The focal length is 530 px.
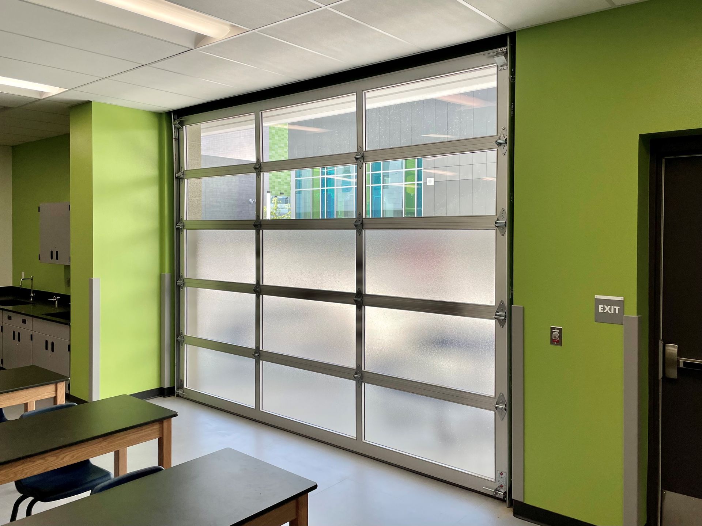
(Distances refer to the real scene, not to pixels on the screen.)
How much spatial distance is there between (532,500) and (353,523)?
1.12m

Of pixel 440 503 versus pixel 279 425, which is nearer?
pixel 440 503

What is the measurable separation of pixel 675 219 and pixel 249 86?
3.44 meters

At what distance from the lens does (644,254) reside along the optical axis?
3031mm

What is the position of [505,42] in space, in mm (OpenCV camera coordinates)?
(997, -1422, 3441)

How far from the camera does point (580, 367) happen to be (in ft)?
10.3

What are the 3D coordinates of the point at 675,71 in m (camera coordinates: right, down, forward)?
(1.68, -0.99, 2.76)

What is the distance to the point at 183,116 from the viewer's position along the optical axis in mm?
5617

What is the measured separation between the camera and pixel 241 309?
528 cm

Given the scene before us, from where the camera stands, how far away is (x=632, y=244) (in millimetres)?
2932

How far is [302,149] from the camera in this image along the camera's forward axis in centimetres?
471

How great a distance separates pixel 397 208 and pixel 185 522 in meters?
2.72

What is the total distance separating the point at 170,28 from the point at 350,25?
1173mm

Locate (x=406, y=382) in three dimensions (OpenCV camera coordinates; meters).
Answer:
(0.42, 0.90, 4.00)

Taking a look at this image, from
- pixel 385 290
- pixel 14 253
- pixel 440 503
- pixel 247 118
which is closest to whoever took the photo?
pixel 440 503

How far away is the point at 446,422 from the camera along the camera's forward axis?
384cm

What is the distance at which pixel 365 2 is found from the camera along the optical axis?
2906 millimetres

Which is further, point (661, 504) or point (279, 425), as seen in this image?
point (279, 425)

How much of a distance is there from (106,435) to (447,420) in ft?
7.40

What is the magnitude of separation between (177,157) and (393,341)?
3228 millimetres

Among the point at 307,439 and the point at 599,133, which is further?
the point at 307,439

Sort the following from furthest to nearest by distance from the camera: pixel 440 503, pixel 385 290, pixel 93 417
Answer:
pixel 385 290 > pixel 440 503 > pixel 93 417

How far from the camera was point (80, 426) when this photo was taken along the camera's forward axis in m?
2.79
